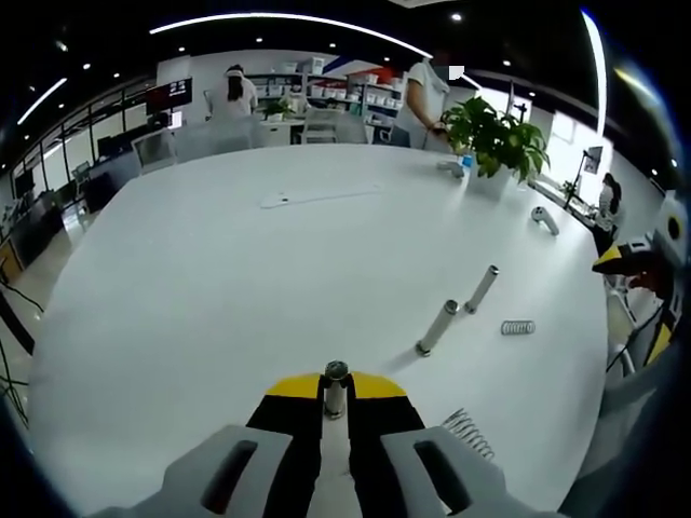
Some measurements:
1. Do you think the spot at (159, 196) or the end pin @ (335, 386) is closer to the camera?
Between the spot at (159, 196) and the end pin @ (335, 386), the one that comes first in depth is the end pin @ (335, 386).
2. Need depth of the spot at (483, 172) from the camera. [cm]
The distance between the lens and the spot at (483, 172) is 55.5cm.
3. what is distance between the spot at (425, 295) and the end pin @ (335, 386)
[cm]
A straight line from the spot at (425, 295) to the end pin @ (335, 386) would be 16.5cm long.
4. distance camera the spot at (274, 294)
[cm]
Relative to the camera, the spot at (274, 294) sits at a depth of 21.9cm.
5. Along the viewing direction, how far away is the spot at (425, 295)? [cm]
The distance from the camera to the spot at (425, 295) comes out to 23.8cm.
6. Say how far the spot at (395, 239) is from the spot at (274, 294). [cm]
From the spot at (395, 239) to the spot at (274, 294) it is 19.0cm.
